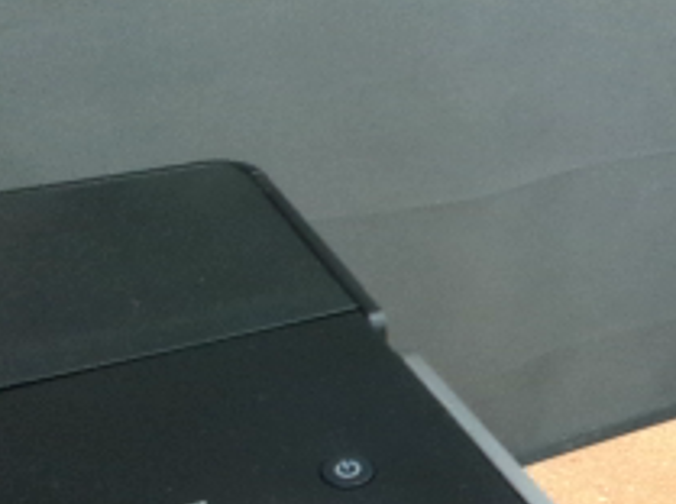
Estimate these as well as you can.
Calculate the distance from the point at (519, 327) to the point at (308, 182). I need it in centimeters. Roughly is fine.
19 cm
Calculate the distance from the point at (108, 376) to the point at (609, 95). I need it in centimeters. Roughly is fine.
47 cm
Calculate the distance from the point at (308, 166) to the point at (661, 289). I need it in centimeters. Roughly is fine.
30 cm
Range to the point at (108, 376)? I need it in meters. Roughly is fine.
0.25 m
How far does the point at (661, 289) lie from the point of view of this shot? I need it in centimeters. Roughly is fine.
71 cm
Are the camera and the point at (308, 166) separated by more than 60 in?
no
